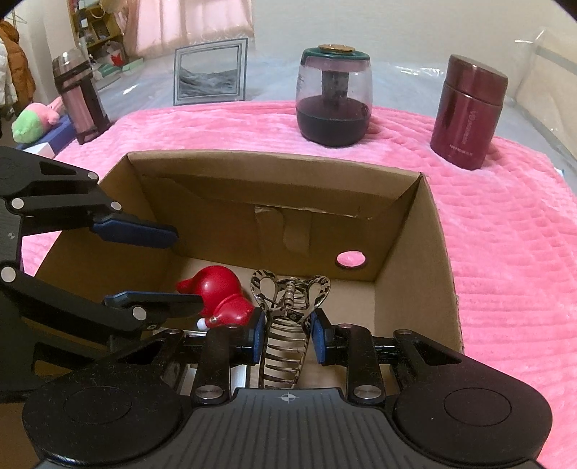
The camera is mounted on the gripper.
point (278, 81) compared to the box at pixel (273, 162), nearer:
box at pixel (273, 162)
nearest to cam (the pink blanket at pixel (505, 235)|the dark red flask at pixel (468, 119)):
pink blanket
point (378, 61) or point (270, 135) in front:
point (270, 135)
depth of point (286, 90) (mm):
621
